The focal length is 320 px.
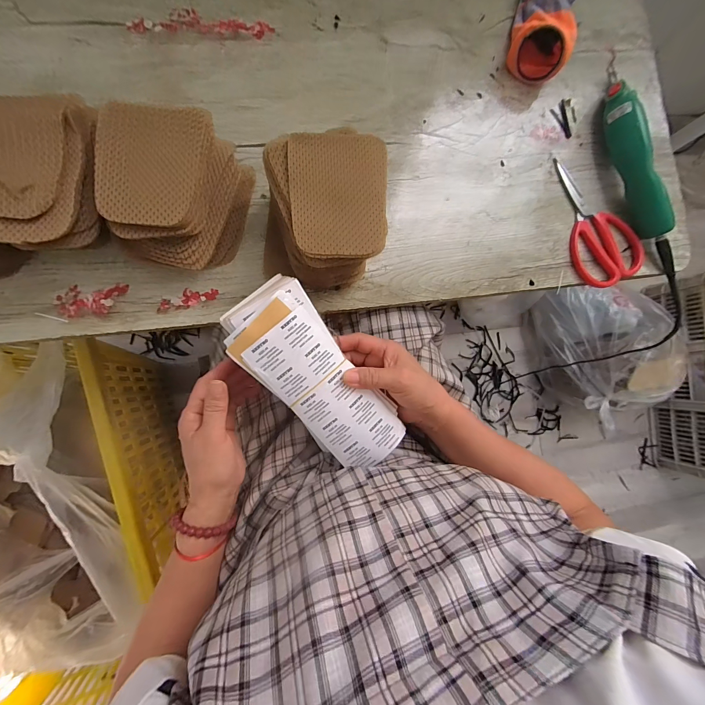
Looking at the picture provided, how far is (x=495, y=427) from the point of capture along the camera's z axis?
38.16 inches

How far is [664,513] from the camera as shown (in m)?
1.041

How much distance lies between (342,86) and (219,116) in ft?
0.526

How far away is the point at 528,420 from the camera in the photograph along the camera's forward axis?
0.987m

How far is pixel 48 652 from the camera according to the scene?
0.457m

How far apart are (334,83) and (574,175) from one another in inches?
13.91

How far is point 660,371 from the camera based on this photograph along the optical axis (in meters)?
0.767

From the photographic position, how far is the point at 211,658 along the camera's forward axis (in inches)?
6.95

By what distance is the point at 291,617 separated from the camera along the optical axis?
0.188m

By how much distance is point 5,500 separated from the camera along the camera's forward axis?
2.029 feet

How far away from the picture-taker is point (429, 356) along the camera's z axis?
0.425 metres

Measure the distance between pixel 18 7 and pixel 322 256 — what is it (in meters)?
0.484

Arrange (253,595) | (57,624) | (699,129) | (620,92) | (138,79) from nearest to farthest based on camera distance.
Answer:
(253,595) < (138,79) < (620,92) < (57,624) < (699,129)

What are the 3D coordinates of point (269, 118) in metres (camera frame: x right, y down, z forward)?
(-0.103, -0.289, 0.399)

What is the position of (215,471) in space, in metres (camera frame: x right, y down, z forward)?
(-0.126, 0.110, 0.297)

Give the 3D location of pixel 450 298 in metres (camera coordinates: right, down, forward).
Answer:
(0.126, -0.069, 0.415)

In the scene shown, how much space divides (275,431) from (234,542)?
11.6cm

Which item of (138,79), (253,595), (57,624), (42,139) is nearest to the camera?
(253,595)

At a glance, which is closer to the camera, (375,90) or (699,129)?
(375,90)

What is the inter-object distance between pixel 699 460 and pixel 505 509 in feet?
3.547

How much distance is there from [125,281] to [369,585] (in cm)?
38.6

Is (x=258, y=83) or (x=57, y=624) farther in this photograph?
(x=57, y=624)
